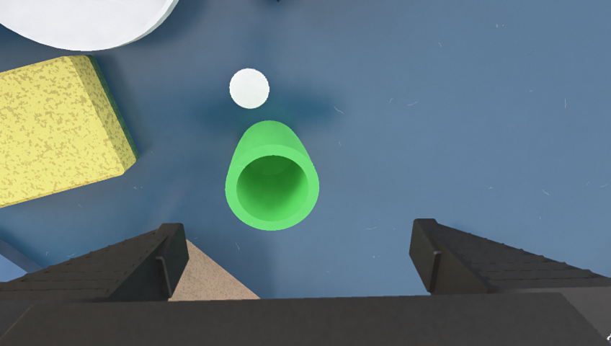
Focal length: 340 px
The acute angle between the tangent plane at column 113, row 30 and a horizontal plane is 53°.
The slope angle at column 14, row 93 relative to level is 0°.
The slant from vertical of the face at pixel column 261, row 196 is 2°.
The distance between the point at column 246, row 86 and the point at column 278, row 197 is 2.7 inches.
